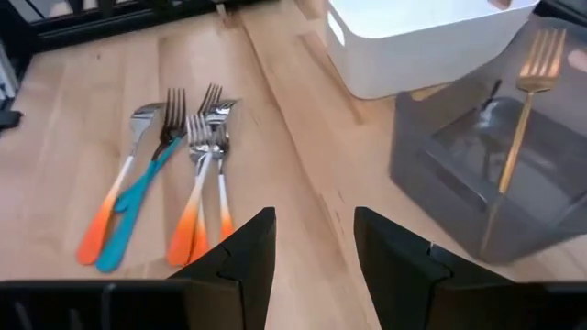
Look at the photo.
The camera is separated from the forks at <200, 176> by 29 centimeters.
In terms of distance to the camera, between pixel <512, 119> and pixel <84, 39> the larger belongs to pixel <84, 39>.
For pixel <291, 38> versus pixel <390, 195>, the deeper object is pixel <291, 38>.
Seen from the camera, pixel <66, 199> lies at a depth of 29 centimeters.
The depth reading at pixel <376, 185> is 27 centimeters.
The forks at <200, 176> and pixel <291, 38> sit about 26 centimeters from each other.
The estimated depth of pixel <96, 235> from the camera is 26 centimeters.
